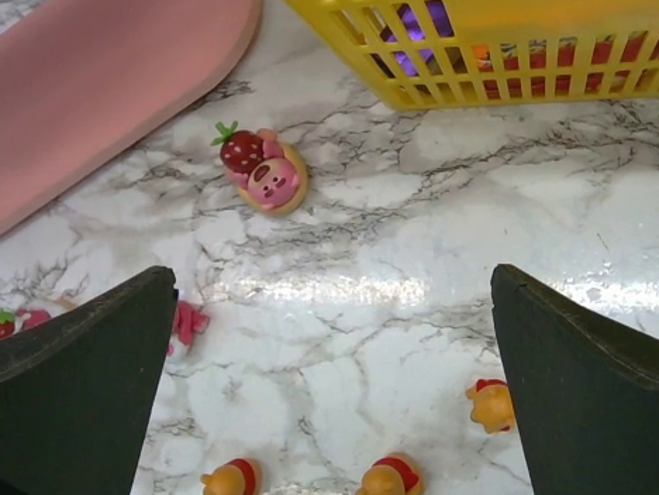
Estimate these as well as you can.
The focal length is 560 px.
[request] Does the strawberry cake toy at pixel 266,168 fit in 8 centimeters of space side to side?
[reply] yes
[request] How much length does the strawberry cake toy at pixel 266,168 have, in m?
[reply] 0.081
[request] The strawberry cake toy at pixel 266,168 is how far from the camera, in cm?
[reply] 39.1
